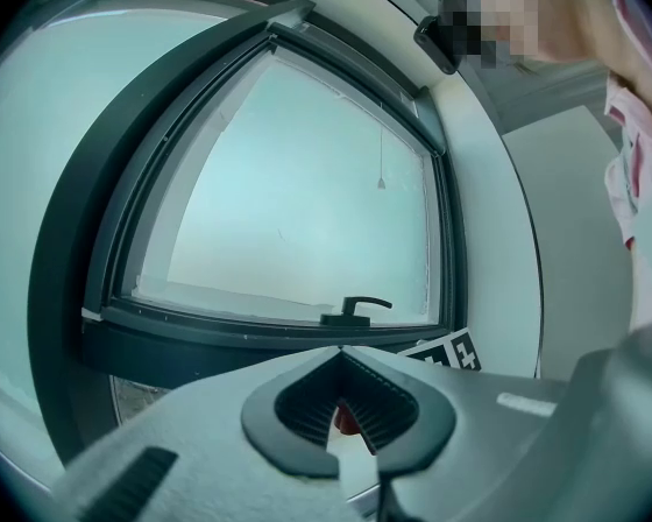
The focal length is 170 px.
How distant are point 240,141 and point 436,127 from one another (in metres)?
0.976

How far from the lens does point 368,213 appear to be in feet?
1.513

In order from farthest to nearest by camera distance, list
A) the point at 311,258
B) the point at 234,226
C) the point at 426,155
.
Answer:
the point at 426,155, the point at 311,258, the point at 234,226

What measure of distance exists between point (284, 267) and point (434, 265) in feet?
1.752

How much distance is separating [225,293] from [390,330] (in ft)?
1.136

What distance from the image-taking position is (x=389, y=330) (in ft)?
1.203

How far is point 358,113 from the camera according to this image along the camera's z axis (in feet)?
1.685

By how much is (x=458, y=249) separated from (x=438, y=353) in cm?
54.9

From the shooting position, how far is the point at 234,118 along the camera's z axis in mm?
307

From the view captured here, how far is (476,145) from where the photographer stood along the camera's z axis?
549 mm

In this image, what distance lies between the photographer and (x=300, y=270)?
0.347 meters

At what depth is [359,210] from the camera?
1.465 feet

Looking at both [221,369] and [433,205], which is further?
[433,205]

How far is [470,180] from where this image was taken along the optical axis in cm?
57.2

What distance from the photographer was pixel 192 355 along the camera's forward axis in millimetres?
183

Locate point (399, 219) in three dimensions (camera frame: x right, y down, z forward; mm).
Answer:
(237, -135, 533)

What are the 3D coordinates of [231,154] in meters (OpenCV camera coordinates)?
(-0.191, -0.212, 0.301)

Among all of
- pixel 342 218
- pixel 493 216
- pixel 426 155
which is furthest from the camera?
pixel 426 155

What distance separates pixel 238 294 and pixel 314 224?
0.679 ft

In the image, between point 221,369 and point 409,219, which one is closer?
point 221,369

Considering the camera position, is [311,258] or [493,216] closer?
[311,258]

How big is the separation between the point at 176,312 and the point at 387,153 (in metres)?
0.720

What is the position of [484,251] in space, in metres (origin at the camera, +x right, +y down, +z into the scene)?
(0.571, -0.038, 0.498)
